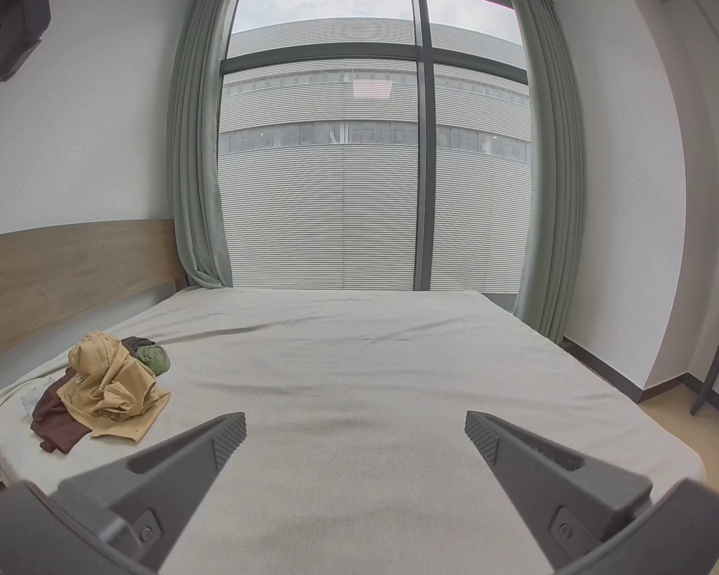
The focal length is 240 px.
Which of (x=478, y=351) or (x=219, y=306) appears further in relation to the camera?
(x=219, y=306)

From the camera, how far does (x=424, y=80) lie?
1.215 m

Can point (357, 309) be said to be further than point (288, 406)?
Yes

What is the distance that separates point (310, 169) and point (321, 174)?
8.0 centimetres

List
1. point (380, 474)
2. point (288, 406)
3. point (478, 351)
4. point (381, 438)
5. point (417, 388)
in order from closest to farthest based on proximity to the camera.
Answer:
point (380, 474), point (381, 438), point (288, 406), point (417, 388), point (478, 351)

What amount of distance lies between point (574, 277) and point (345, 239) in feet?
5.475

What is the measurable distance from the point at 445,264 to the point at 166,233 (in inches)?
70.94

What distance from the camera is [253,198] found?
4.805 feet

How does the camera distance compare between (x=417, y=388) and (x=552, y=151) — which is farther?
(x=552, y=151)

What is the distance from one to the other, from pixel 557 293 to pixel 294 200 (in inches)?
75.54

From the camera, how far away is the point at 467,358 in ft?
2.237

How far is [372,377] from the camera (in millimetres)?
605

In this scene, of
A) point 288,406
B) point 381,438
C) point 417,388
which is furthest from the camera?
point 417,388

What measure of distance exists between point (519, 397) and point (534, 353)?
291 millimetres

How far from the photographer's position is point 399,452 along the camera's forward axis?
372 millimetres

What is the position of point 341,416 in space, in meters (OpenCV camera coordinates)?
(-0.036, 0.270, 0.461)

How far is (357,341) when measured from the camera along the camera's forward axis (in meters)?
0.805

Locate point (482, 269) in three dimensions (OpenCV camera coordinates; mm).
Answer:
(821, -123, 1500)

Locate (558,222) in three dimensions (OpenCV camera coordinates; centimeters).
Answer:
(131.8, -43.8, 127.9)

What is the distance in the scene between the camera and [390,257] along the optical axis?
161.2 centimetres

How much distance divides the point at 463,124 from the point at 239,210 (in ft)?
5.205

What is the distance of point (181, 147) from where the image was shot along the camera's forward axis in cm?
115.4

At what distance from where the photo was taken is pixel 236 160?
4.568 feet
